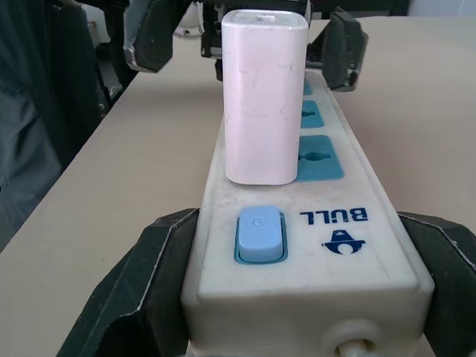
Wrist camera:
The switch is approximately one centimetre in width.
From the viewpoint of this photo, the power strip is seven centimetres away.
